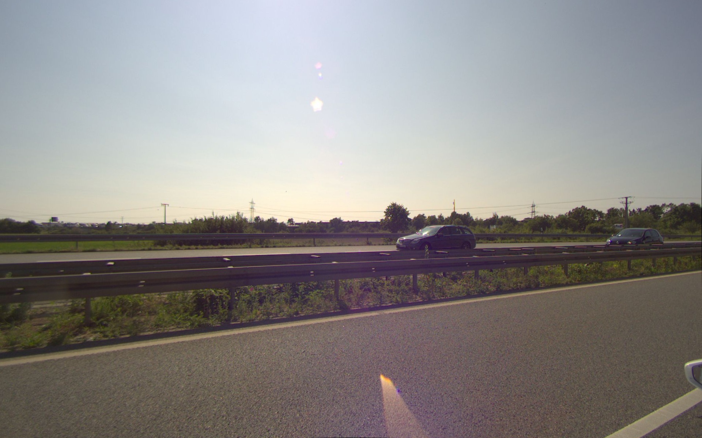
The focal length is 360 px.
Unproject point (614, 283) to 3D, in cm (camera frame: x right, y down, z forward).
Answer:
(671, 152, 926)

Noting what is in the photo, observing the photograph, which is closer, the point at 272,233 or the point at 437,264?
the point at 437,264

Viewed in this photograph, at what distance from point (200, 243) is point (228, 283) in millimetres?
15371

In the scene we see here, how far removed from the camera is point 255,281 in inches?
236

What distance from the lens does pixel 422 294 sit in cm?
727

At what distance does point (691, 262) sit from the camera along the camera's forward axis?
14535 millimetres

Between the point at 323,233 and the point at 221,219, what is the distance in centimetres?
673

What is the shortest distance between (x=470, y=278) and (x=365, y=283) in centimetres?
284

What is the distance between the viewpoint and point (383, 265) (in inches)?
291

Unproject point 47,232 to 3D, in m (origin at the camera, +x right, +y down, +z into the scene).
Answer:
(-13.62, 0.47, 16.01)

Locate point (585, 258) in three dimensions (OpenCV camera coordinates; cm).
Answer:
(738, 114, 1147)

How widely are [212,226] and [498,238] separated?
909 inches

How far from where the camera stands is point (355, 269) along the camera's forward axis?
6.98m

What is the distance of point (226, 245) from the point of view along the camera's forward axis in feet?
64.1

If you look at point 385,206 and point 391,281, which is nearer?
point 391,281

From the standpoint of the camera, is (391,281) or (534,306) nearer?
(534,306)

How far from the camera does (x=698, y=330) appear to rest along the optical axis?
518 cm

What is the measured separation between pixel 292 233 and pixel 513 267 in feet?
46.9

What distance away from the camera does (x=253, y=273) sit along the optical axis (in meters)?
6.05

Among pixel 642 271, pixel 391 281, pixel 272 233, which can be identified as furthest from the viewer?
pixel 272 233

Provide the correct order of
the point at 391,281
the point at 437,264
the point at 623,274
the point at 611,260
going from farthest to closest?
the point at 611,260, the point at 623,274, the point at 391,281, the point at 437,264

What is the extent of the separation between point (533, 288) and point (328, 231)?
16164mm

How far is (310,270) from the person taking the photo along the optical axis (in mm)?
6497
